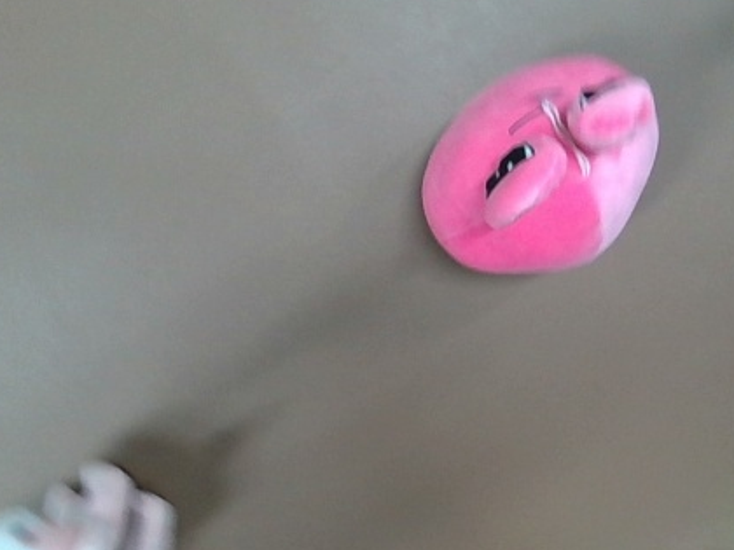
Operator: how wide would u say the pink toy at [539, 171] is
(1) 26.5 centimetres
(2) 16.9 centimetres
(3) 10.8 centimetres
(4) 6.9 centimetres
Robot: 2
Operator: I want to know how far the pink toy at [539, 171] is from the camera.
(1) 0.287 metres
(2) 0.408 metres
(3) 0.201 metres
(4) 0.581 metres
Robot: 2
